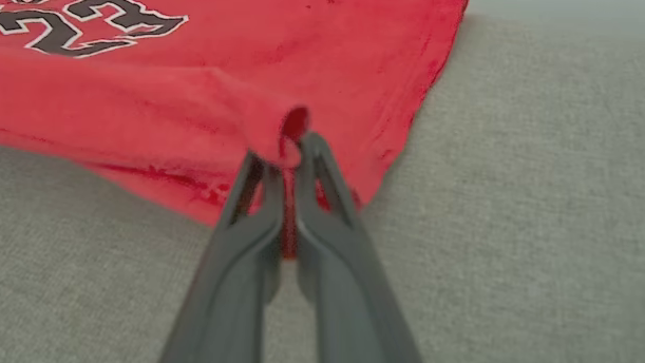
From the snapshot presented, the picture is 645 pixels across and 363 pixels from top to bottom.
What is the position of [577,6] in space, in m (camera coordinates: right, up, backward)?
(0.218, 0.150, -0.441)

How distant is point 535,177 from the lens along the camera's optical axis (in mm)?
224

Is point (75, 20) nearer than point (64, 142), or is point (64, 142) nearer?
point (64, 142)

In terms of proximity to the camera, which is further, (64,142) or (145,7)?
(145,7)

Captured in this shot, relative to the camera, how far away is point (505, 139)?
23.6 cm

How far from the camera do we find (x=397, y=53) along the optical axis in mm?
265

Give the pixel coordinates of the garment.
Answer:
(83,62)

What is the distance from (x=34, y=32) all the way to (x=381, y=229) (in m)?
0.21

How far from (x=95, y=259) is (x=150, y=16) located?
15.2 centimetres

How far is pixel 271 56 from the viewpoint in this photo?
0.854 feet

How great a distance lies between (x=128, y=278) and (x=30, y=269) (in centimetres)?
4.1

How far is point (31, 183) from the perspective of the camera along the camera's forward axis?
8.79 inches

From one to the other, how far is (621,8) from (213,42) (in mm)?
359

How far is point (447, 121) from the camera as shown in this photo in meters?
0.24

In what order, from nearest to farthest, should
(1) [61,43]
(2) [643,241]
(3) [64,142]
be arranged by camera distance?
(3) [64,142], (2) [643,241], (1) [61,43]

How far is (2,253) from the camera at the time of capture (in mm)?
204

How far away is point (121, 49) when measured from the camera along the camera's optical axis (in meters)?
0.26

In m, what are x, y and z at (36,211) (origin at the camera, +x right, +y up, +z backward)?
(-0.123, -0.013, -0.215)
